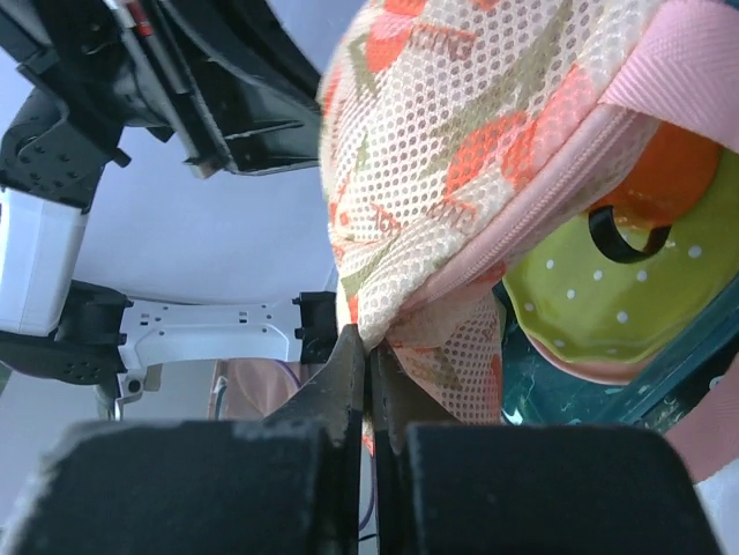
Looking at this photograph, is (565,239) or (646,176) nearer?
(646,176)

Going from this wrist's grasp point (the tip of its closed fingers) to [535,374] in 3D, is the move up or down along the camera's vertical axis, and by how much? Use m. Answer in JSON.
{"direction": "down", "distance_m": 0.062}

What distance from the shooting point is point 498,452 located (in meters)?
0.03

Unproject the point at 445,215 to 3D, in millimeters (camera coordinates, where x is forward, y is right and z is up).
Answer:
(112, 18, 16)

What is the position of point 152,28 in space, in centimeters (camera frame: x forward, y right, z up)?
(21.0, -10.4, 11.9)

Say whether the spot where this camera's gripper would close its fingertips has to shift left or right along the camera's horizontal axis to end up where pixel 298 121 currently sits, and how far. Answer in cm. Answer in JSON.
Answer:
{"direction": "left", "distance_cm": 3.6}

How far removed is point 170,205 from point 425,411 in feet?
2.50

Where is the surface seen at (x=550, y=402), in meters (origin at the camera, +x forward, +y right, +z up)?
(0.380, 0.148, -0.101)

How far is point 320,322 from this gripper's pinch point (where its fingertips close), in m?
0.39

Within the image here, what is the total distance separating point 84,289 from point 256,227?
1.180ft

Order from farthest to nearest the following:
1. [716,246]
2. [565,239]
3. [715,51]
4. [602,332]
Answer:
[565,239]
[602,332]
[716,246]
[715,51]

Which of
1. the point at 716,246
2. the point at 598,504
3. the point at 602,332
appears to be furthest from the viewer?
the point at 602,332

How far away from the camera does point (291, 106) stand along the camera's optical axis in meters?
0.22

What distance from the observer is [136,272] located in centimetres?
80.8

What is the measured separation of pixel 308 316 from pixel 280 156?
0.31 m

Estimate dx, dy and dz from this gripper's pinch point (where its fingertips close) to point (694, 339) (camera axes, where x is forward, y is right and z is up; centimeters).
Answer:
(10.8, 18.6, -1.3)

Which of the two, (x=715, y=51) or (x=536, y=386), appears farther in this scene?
(x=536, y=386)

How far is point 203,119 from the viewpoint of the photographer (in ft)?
0.79

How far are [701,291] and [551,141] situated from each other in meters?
0.23

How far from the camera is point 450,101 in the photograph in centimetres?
12.0

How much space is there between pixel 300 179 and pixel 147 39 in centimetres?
55.8

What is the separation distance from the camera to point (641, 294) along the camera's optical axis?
0.30 meters

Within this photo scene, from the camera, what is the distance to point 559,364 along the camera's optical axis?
34.2cm

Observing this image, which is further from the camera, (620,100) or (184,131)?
(184,131)

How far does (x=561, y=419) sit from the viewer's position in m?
0.37

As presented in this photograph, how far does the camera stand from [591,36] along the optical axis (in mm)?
95

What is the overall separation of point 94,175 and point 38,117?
0.148 feet
